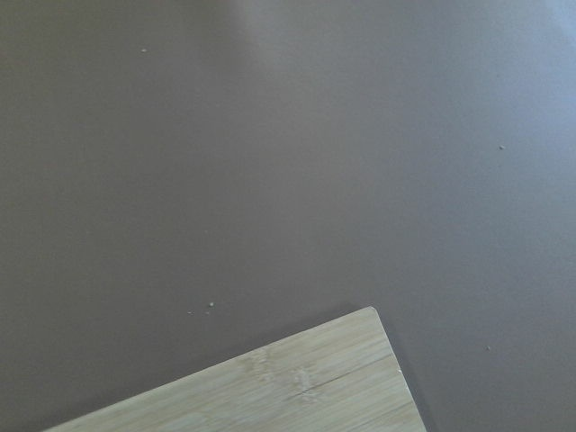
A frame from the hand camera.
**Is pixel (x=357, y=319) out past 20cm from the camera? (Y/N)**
Y

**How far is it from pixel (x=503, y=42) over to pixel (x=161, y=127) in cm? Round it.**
Somewhere around 34cm.

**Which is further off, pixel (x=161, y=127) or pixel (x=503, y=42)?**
Farther: pixel (x=503, y=42)

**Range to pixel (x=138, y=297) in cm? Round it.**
Its depth is about 27cm.

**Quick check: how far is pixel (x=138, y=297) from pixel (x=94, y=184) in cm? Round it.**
The distance is about 9cm.

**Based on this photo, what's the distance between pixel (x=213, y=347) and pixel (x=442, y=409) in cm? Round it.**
Looks like 16cm.

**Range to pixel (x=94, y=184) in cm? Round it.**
That's 29cm.

